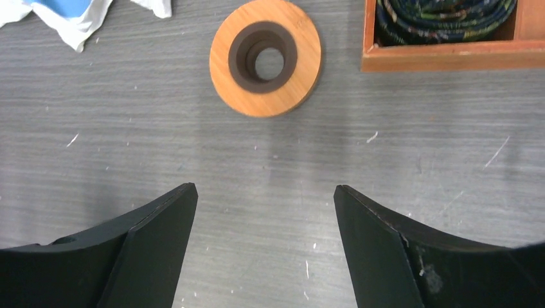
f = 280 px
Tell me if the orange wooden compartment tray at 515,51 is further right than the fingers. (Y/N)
Y
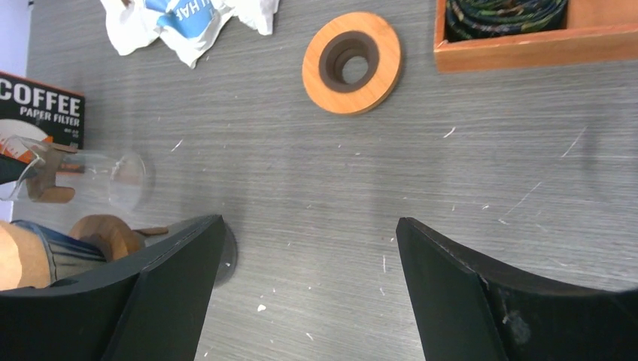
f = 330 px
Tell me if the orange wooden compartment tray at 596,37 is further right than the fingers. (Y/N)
Y
